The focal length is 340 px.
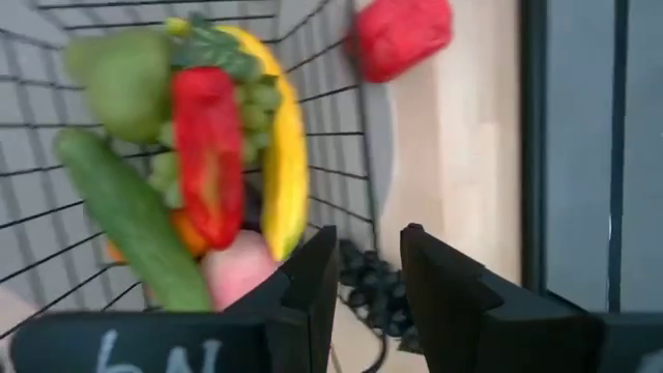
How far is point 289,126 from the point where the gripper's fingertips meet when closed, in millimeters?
142

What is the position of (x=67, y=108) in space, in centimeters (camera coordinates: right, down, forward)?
(-21.4, -6.3, 26.7)

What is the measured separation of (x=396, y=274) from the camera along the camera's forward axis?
31.8 cm

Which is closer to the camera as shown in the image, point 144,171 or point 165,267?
point 165,267

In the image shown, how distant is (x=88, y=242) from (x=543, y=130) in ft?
1.485

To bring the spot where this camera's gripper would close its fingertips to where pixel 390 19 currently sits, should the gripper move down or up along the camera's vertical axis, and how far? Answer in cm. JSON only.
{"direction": "up", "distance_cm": 15.1}

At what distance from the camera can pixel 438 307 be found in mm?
77

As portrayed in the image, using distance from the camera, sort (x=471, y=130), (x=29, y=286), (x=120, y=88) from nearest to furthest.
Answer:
(x=120, y=88) < (x=29, y=286) < (x=471, y=130)

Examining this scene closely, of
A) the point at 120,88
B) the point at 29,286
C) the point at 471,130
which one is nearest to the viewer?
the point at 120,88

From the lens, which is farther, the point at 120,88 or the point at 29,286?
the point at 29,286

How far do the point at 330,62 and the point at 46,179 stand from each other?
10.22 inches

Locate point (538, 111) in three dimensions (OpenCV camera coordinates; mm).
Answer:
(213, -78, 343)

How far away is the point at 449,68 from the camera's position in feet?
1.110

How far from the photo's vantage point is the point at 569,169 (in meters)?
0.385

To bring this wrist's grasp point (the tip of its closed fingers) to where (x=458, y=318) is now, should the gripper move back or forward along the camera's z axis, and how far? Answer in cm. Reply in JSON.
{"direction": "back", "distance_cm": 4.1}

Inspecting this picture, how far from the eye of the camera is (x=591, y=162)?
0.399 metres

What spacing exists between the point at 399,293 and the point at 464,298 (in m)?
0.256

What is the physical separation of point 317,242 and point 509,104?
348 mm

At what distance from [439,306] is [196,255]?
193 millimetres

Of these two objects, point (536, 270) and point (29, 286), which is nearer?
point (29, 286)

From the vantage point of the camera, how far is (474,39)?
0.339m

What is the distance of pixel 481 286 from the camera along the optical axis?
2.63 inches

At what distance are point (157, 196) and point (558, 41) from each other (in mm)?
413

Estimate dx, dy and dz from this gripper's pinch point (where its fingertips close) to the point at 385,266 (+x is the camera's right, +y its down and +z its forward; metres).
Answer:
(0.040, 0.058, 0.210)

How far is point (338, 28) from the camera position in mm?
293

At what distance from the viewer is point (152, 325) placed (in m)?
0.033

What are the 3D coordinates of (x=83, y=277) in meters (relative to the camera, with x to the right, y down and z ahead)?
(-0.221, 0.080, 0.292)
